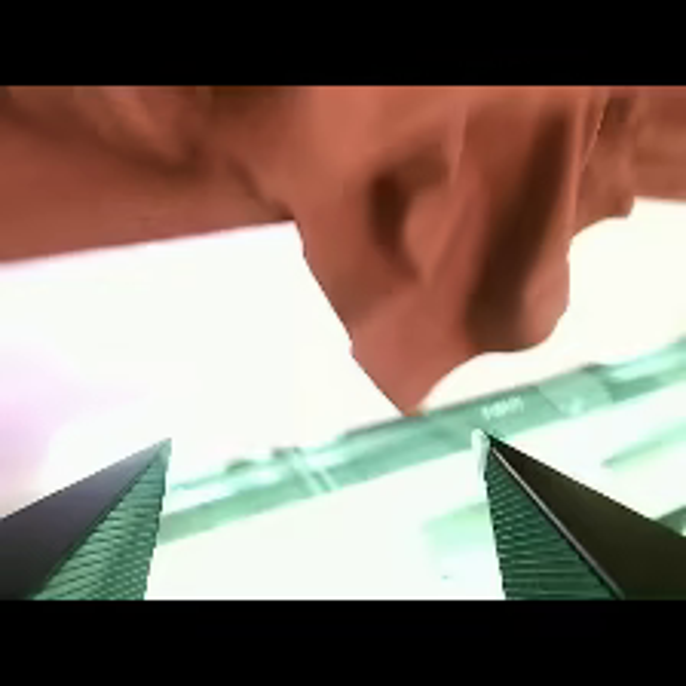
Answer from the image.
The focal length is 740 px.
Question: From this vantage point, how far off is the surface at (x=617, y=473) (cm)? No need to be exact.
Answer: 52 centimeters

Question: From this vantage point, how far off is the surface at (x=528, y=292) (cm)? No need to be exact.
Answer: 37 centimeters

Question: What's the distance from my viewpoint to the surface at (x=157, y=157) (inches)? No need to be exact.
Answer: 10 inches

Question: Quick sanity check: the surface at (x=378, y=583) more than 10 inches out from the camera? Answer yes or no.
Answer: yes

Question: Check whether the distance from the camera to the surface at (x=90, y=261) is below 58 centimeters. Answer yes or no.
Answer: yes

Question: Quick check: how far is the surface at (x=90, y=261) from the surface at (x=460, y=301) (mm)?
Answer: 187 millimeters

